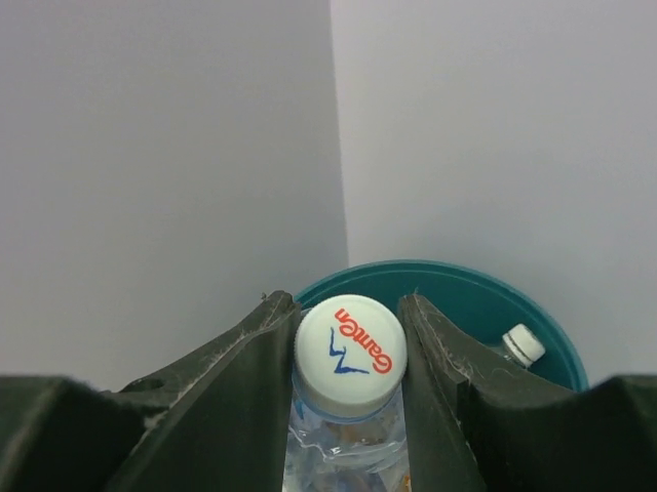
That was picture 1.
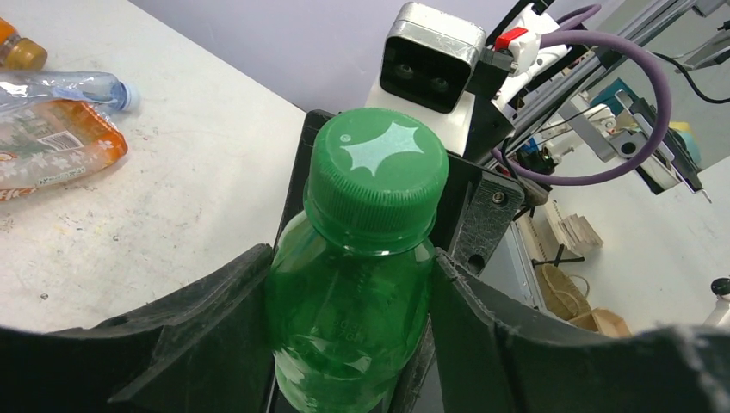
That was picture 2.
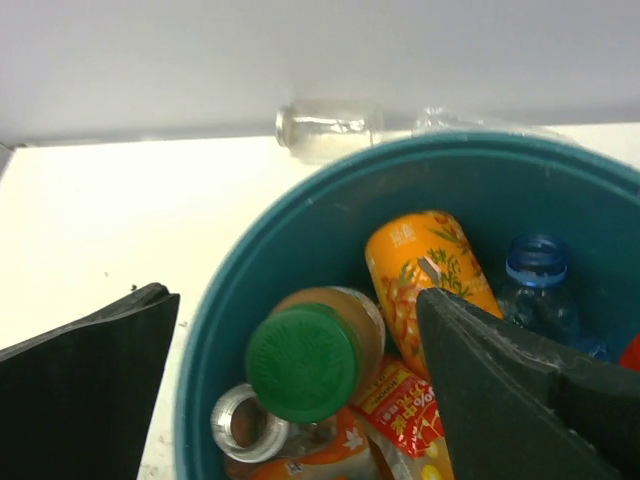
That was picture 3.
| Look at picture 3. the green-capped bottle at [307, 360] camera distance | 146 millimeters. |
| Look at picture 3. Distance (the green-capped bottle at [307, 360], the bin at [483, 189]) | 147 millimeters. |
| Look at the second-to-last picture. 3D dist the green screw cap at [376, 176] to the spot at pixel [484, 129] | 178 millimeters. |
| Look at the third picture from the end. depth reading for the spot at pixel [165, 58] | 303 millimeters. |
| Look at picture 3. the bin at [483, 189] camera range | 238 millimeters. |
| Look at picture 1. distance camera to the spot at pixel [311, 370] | 110 millimeters. |
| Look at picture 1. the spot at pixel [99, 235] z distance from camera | 305 millimeters. |
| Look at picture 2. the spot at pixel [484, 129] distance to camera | 246 millimeters. |
